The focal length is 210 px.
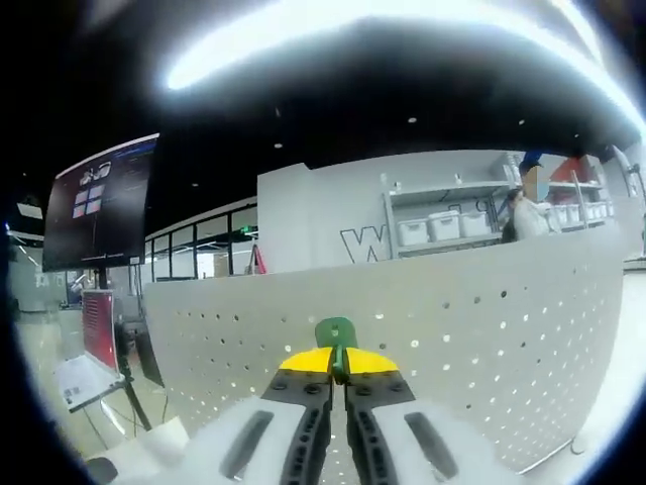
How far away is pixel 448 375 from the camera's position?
0.13 metres

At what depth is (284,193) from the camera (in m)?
2.84

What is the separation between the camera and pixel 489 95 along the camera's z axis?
4.680ft

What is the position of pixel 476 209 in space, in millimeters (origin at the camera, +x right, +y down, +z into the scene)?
(1872, -512, 2359)

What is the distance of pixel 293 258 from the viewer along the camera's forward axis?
2.72 metres

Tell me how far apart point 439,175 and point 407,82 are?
1390 mm

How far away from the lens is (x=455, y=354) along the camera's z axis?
0.13m

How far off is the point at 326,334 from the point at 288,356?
0.07m

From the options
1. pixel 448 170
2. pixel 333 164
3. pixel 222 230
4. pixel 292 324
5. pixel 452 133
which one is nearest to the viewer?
pixel 292 324

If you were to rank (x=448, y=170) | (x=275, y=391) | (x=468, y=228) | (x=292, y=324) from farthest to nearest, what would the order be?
1. (x=448, y=170)
2. (x=468, y=228)
3. (x=292, y=324)
4. (x=275, y=391)

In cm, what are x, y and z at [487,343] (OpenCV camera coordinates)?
(12.0, 7.5, 12.6)

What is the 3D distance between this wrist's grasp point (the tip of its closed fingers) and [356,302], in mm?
30

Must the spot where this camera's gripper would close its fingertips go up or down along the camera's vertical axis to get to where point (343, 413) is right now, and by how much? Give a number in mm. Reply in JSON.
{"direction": "down", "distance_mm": 90}

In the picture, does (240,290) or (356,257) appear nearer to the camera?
(240,290)

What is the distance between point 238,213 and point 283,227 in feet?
5.21

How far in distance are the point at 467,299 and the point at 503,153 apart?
3.65m

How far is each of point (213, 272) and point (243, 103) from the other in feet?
11.20

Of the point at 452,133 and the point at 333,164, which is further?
the point at 333,164

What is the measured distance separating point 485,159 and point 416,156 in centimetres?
110.4

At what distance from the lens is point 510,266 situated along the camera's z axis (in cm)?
12.7

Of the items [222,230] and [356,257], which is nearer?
[356,257]

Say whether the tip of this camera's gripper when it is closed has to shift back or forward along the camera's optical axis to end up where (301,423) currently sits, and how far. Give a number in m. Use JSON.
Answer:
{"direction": "back", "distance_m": 0.083}

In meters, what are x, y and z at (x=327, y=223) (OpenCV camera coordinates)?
(-0.106, -0.319, 2.778)

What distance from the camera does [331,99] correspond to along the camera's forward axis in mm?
1737

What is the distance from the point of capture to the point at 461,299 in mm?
135

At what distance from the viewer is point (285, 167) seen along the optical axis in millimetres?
2879

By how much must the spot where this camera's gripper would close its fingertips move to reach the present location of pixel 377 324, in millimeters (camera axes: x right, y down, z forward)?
(19, 1, 21)
